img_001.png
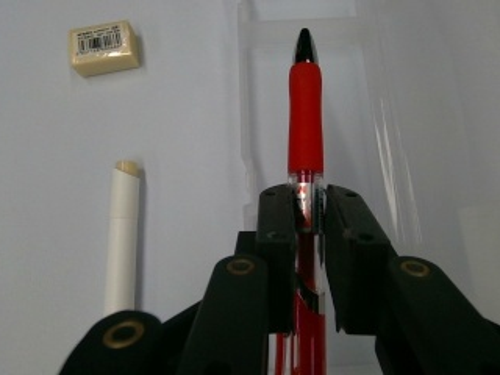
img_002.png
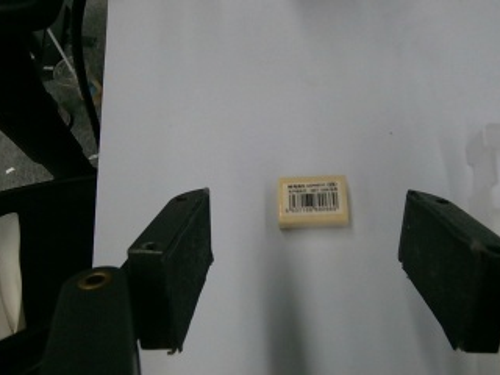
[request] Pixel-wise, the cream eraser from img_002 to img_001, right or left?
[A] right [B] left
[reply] [B] left
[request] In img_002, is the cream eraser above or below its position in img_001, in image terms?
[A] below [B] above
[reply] [A] below
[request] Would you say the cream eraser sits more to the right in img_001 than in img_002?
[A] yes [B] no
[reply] [B] no
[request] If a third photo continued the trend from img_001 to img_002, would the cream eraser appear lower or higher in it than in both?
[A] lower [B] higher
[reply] [A] lower
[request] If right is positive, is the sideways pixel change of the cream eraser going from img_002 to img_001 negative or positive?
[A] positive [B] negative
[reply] [B] negative
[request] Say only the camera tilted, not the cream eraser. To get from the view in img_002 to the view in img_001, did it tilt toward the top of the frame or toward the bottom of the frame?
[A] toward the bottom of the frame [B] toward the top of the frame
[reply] [A] toward the bottom of the frame
